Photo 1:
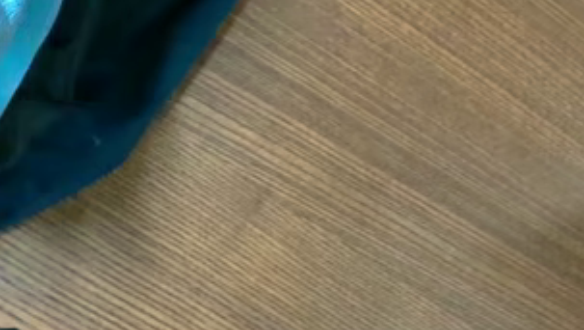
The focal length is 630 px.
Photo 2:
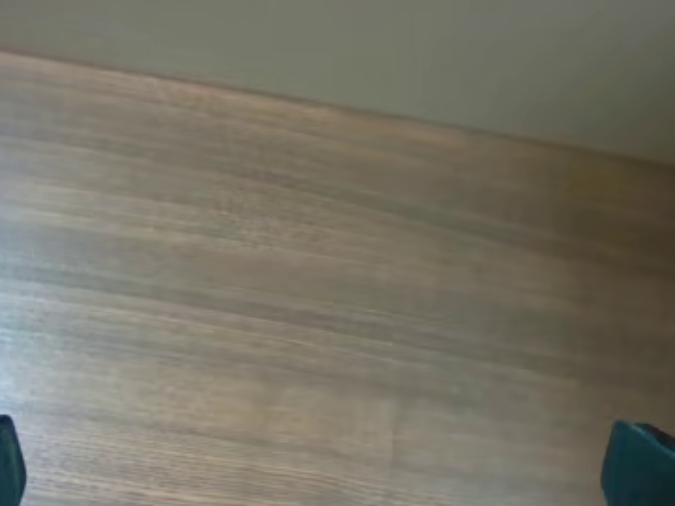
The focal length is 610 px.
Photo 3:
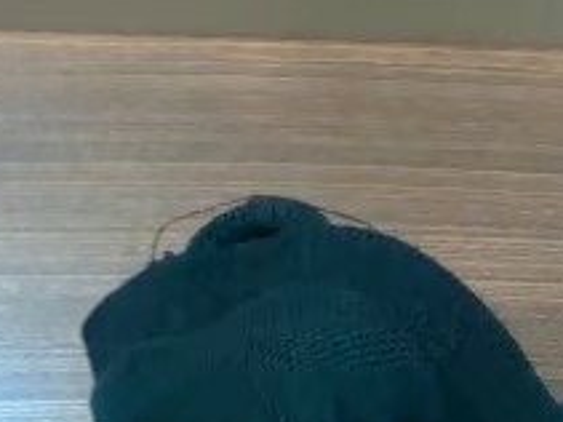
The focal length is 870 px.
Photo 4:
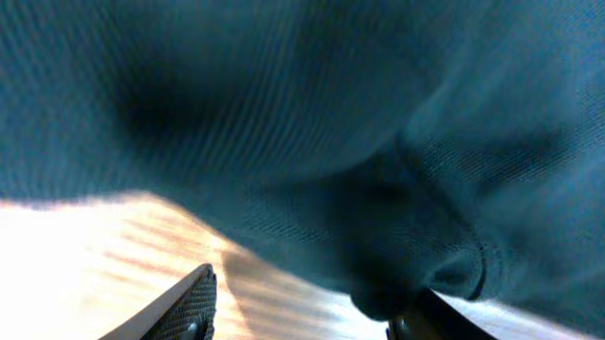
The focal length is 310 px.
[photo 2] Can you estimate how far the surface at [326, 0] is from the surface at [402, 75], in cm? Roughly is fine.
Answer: 11
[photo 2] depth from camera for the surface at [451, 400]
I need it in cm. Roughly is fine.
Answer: 51
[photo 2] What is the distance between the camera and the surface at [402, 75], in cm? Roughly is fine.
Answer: 56
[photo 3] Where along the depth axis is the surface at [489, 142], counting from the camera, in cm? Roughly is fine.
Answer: 48
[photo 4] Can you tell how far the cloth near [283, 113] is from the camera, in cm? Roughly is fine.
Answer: 9
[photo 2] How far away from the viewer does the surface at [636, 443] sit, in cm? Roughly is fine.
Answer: 9
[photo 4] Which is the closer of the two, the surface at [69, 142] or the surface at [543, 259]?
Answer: surface at [69, 142]
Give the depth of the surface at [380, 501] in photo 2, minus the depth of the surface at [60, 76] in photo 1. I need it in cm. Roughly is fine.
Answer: 27
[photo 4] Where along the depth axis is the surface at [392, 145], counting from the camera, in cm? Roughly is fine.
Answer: 10
